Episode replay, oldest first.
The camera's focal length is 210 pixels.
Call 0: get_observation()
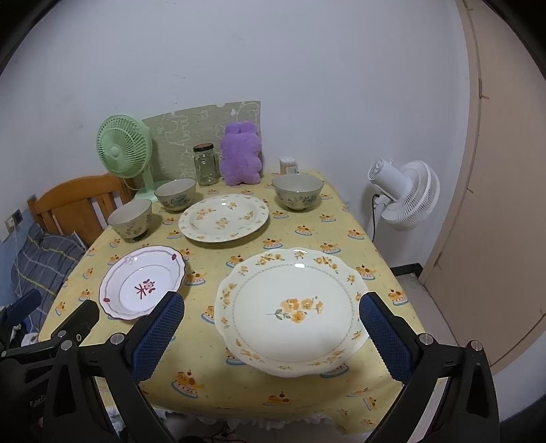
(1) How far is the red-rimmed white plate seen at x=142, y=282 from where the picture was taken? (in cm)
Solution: 33
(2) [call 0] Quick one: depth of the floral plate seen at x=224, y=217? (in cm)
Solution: 50
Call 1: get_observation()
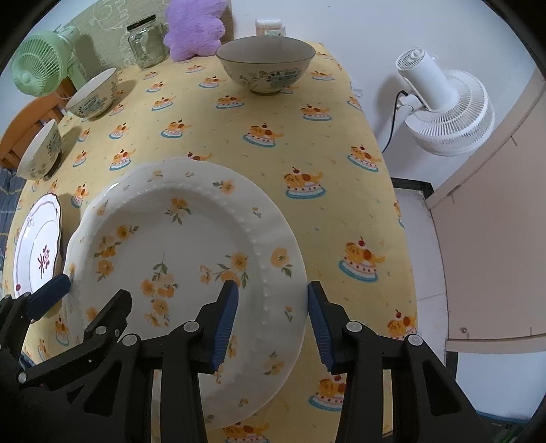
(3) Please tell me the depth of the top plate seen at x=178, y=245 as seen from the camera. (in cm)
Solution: 15
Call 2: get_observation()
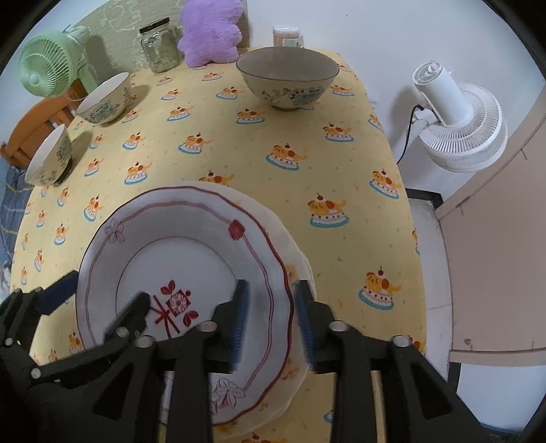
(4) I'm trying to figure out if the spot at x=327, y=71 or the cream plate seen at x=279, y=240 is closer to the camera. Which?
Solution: cream plate seen at x=279, y=240
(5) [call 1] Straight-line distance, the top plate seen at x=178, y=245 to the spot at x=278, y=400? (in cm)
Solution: 15
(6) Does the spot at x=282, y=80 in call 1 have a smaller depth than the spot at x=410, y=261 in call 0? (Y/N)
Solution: Y
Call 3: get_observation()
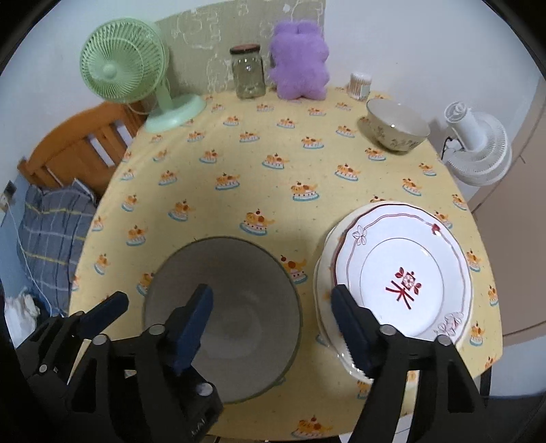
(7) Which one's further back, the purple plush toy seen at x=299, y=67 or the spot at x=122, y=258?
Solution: purple plush toy seen at x=299, y=67
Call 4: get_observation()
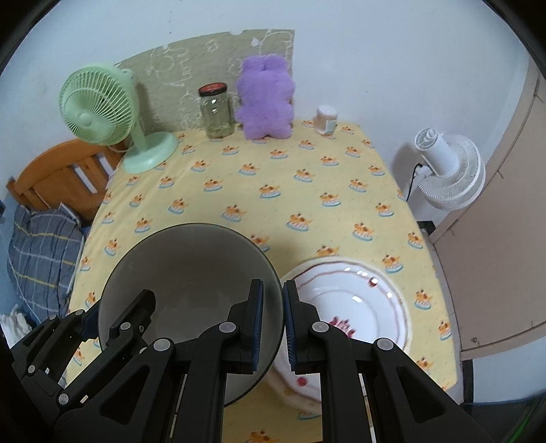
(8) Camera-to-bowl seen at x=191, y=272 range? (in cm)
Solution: 16
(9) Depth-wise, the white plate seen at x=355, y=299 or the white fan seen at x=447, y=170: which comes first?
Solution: white plate
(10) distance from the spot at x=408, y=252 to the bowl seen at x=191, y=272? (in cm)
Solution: 35
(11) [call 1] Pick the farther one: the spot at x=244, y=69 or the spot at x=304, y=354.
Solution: spot at x=244, y=69
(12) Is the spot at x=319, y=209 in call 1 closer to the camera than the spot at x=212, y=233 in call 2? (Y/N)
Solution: N
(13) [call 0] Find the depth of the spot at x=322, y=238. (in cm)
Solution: 43
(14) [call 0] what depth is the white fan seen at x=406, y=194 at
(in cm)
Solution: 63
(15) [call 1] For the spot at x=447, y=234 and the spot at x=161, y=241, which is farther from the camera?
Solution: spot at x=447, y=234
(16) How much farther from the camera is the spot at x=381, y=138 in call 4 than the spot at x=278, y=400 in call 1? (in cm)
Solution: 48
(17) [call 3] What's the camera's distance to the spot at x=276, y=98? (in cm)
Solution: 43
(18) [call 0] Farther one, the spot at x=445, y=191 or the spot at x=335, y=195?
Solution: spot at x=445, y=191
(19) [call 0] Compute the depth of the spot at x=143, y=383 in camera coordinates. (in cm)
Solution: 18
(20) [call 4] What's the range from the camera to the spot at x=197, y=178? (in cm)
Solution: 42
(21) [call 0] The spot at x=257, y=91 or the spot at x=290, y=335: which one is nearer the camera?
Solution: spot at x=290, y=335
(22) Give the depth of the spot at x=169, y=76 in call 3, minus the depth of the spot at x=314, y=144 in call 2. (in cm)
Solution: 20
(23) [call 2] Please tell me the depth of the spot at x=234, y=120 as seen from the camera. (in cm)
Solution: 24
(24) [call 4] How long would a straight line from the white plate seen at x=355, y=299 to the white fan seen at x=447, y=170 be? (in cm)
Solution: 57
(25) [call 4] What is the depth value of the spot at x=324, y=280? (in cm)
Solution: 26
